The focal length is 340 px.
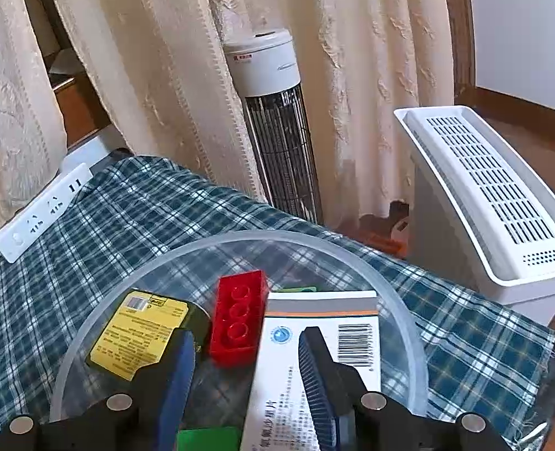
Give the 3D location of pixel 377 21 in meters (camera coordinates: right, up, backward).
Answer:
(0.294, 0.579, -0.818)

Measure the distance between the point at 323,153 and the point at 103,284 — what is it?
70.9 centimetres

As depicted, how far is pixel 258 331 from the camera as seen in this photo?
196 millimetres

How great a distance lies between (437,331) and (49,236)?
1.498 ft

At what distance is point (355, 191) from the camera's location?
3.601ft

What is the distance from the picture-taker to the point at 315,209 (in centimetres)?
77.1

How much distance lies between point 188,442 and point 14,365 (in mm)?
221

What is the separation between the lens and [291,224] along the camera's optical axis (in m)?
0.30

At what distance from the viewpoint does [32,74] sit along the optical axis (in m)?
0.33

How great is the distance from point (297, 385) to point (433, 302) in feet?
0.37

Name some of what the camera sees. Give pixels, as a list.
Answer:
- clear round container (400, 319)

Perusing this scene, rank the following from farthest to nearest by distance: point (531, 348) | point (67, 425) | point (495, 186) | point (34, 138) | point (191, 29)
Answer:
point (495, 186) → point (191, 29) → point (34, 138) → point (531, 348) → point (67, 425)

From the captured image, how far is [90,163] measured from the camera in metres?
0.53

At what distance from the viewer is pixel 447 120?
2.221 ft

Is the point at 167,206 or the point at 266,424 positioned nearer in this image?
the point at 266,424

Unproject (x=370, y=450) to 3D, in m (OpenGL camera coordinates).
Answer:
(0.023, -0.051, -0.064)

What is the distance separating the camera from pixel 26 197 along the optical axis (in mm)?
375

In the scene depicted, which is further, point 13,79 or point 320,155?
point 320,155
